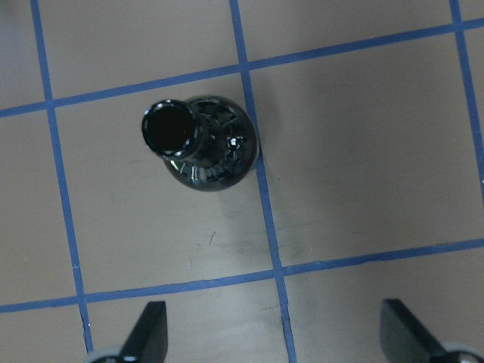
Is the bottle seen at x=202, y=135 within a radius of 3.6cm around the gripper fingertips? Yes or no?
no
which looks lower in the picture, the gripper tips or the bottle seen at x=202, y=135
the gripper tips
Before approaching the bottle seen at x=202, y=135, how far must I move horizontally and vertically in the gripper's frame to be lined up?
left: 3.2cm; up: 7.9cm
